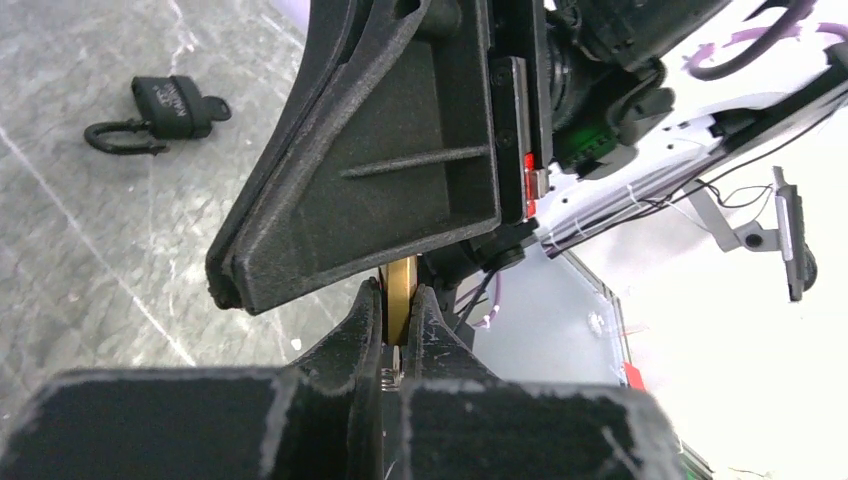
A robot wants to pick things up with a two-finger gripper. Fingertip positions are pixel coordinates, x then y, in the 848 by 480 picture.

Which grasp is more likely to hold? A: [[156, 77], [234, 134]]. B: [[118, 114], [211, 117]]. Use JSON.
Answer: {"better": "A", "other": "finger_hits_object"}

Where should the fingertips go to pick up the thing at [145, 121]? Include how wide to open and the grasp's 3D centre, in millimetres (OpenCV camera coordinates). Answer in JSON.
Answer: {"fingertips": [[125, 80], [206, 150]], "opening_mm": 86, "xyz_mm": [-230, -114, 384]}

